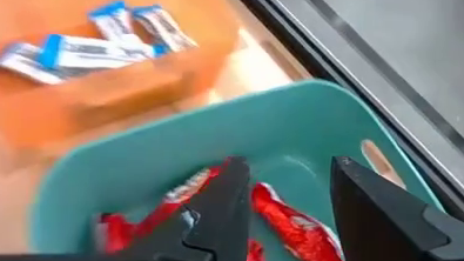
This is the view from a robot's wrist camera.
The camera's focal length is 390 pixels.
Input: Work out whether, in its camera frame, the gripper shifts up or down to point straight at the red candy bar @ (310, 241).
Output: down
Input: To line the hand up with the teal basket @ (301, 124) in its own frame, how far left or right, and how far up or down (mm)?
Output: right 17 mm; down 52 mm
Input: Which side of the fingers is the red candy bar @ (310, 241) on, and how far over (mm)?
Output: right 20 mm
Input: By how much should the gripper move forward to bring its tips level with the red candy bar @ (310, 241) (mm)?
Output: 113 mm
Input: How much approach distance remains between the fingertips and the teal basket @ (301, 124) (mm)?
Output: 168 mm
